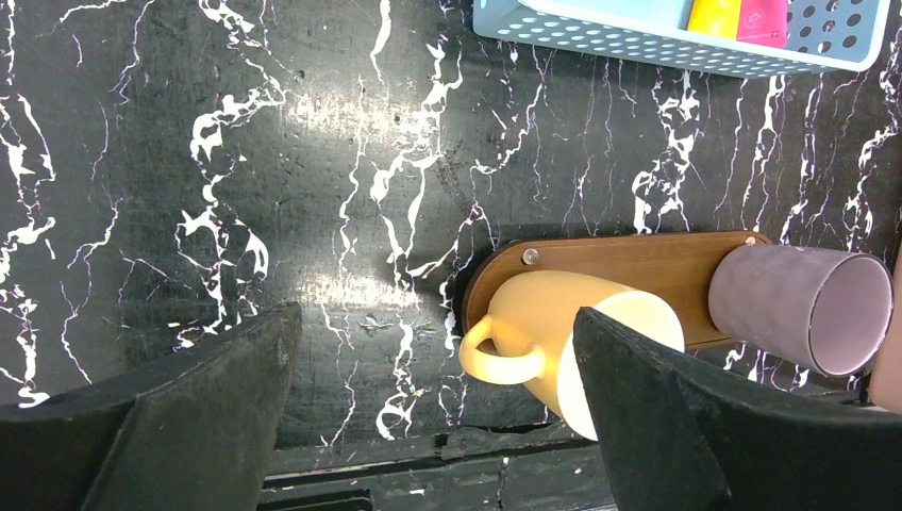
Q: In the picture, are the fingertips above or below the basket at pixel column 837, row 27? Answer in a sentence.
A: The fingertips appear below the basket at pixel column 837, row 27 in the picture.
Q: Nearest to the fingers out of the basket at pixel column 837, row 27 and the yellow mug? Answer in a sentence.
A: In the comparison of the basket and the yellow mug, the gripper's nearest is the yellow mug.
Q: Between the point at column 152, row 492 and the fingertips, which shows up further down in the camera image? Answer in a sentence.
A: In the camera image, the point at column 152, row 492 appears further down.
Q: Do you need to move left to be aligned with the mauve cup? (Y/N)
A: N
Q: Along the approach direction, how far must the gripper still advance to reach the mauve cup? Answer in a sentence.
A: In the pointing direction, the distance still to close between the jaws and the mauve cup is 9.4 centimeters.
